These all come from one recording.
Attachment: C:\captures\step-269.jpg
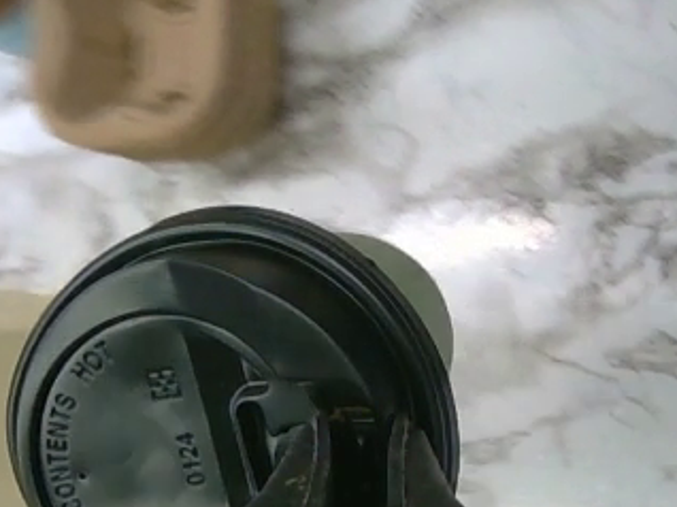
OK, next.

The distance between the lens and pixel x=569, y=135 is 15.2 in.
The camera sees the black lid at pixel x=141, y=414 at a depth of 6.2 in.
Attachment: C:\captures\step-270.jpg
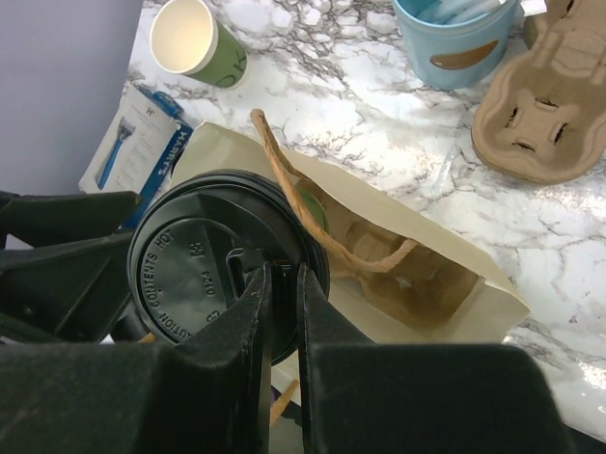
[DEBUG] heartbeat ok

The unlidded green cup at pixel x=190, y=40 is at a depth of 17.5 in.
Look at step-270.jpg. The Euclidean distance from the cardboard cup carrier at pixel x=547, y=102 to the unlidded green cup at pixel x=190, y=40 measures 15.3 in.
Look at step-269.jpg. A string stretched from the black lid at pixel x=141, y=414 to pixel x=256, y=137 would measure 12.3 in.
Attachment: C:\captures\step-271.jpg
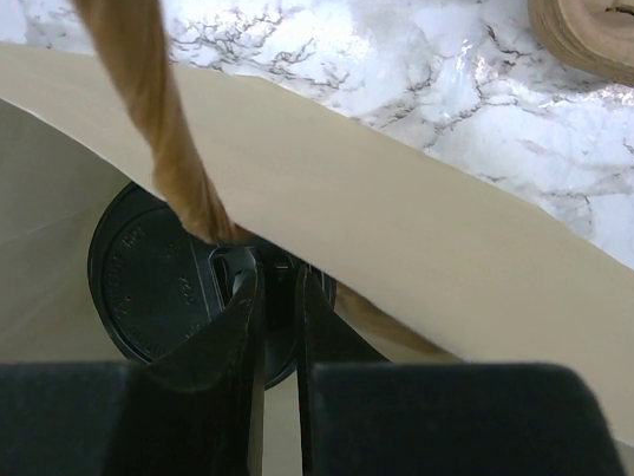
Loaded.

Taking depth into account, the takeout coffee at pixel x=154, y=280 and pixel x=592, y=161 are 10.9 in apart.
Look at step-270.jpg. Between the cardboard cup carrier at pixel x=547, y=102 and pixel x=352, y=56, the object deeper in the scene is pixel x=352, y=56.
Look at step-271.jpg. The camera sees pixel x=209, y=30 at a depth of 11.8 in.
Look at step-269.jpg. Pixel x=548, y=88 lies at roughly 15.5 in from the camera.
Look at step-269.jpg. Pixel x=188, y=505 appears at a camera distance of 6.2 in.
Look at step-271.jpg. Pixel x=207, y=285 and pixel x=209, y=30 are 8.4 in apart.
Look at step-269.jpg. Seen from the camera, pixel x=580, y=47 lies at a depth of 15.3 in.
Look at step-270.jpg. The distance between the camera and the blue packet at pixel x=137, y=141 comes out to 22.2 in.
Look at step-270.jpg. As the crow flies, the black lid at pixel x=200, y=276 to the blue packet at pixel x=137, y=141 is 18.8 in.
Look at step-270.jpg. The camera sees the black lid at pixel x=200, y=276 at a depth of 6.2 in.
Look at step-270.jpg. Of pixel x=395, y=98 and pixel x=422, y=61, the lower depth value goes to pixel x=422, y=61.
